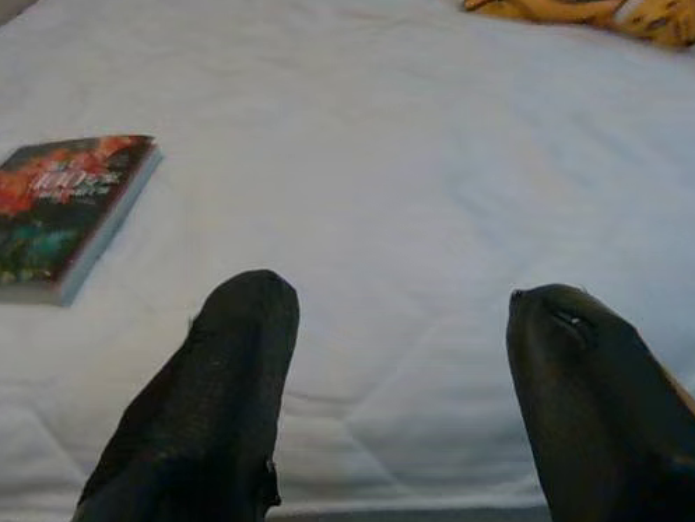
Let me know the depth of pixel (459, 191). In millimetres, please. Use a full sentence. The camera depth at pixel (459, 191) is 490 millimeters.
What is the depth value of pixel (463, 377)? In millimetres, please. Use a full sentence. From where the picture was taken, pixel (463, 377) is about 379 millimeters away.
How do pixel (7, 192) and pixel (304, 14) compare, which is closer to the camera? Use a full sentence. In the comparison between pixel (7, 192) and pixel (304, 14), the closer to the camera is pixel (7, 192).
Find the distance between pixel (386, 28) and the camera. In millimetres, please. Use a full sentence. By my estimate, pixel (386, 28) is 812 millimeters from the camera.
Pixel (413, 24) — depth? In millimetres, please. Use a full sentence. The camera is separated from pixel (413, 24) by 812 millimeters.
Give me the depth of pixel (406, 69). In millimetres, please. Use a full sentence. Pixel (406, 69) has a depth from the camera of 691 millimeters.
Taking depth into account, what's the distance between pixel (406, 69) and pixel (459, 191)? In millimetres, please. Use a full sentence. distance from pixel (406, 69) to pixel (459, 191) is roughly 265 millimeters
